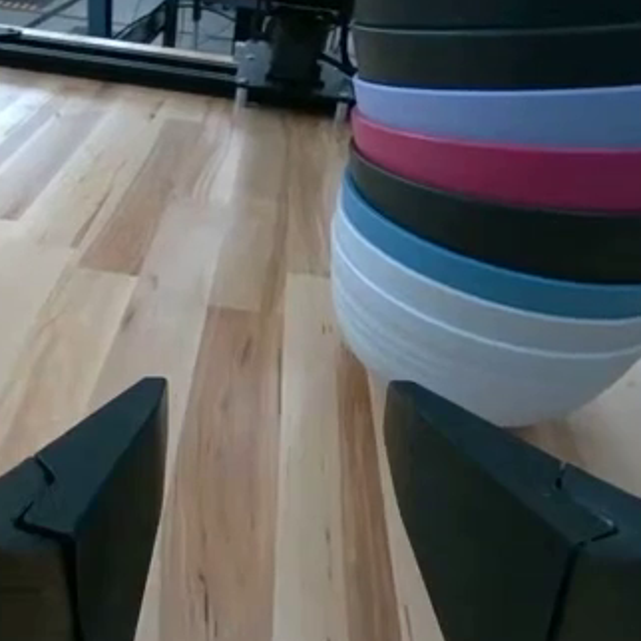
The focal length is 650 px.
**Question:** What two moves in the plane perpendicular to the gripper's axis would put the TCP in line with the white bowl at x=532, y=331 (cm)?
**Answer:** right: 9.4; down: 3.0

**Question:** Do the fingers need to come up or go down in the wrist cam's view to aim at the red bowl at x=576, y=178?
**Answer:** up

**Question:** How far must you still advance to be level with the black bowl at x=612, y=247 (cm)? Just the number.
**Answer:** 10.8

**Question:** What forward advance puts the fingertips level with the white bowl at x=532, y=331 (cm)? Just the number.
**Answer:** 10.8

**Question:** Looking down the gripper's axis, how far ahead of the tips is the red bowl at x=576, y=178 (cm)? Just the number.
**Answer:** 10.7

